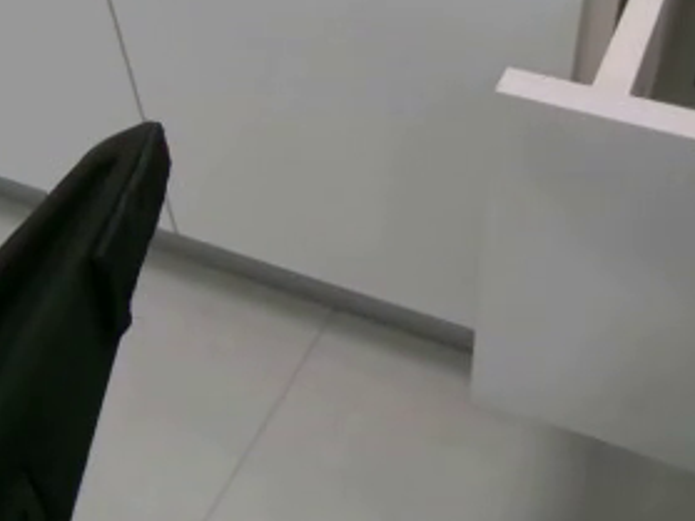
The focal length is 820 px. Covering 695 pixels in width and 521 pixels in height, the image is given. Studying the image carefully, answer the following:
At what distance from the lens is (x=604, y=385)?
1.344ft

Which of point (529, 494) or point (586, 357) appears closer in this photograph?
point (586, 357)

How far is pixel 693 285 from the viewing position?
33.2 cm

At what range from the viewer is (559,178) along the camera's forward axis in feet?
1.05

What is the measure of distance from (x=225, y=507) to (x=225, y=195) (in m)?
0.28

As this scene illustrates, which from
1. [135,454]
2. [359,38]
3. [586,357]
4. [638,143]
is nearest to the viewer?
[638,143]

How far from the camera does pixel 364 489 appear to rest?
0.74 m

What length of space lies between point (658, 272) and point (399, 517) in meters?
0.46

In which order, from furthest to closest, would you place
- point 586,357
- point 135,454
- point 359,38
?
point 135,454 > point 359,38 > point 586,357

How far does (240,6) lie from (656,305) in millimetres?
388

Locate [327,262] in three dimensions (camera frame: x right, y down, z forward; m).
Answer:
(-0.017, 0.001, 0.752)

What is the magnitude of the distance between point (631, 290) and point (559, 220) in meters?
0.05

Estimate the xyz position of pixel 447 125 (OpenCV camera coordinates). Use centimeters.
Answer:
(7.3, -9.9, 58.7)

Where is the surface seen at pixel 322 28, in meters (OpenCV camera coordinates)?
(-0.017, -0.167, 0.579)

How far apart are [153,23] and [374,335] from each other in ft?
1.20

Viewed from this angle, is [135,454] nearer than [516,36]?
No

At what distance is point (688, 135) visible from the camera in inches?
11.01

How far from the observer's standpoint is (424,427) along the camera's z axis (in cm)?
76.9

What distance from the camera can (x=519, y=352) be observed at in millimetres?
421

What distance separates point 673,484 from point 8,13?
713mm

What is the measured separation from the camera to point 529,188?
0.33 metres

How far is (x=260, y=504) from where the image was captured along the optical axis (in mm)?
747

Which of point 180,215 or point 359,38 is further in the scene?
point 180,215
